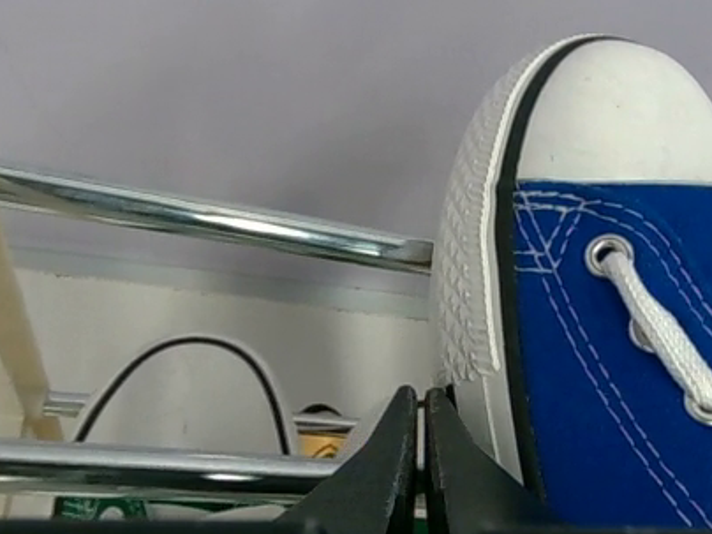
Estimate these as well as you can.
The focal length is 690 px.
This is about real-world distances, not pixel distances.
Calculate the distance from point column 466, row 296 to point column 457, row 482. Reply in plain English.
Around 54 mm, point to point.

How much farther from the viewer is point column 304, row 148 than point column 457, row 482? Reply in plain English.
Around 329 mm deeper.

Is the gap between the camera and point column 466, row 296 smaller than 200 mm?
yep

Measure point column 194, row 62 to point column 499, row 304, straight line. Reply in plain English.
The distance is about 277 mm.

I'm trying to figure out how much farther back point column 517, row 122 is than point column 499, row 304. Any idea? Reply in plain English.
It's 25 mm farther away.

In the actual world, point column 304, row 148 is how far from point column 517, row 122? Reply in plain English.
Roughly 273 mm in a straight line.

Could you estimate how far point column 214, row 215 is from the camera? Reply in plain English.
I'd estimate 161 mm.

